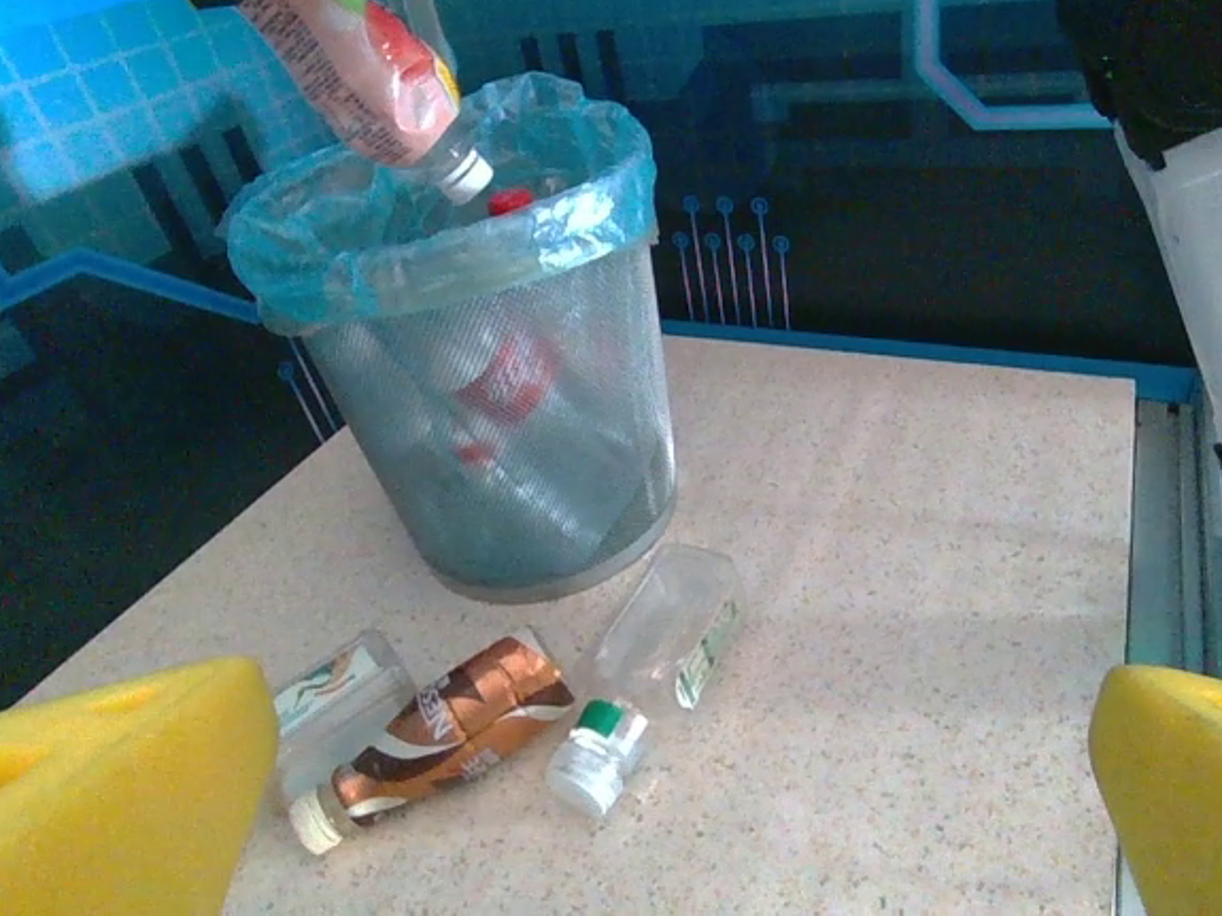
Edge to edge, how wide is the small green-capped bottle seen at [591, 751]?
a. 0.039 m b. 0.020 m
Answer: a
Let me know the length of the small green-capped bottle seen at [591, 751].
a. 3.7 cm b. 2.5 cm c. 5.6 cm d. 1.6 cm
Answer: c
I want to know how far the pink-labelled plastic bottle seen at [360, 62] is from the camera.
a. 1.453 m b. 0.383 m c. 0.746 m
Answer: b
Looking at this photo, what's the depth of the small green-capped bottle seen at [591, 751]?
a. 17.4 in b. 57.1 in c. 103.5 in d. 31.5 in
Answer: a
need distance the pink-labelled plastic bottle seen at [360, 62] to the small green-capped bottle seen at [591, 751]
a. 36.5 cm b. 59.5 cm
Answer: a
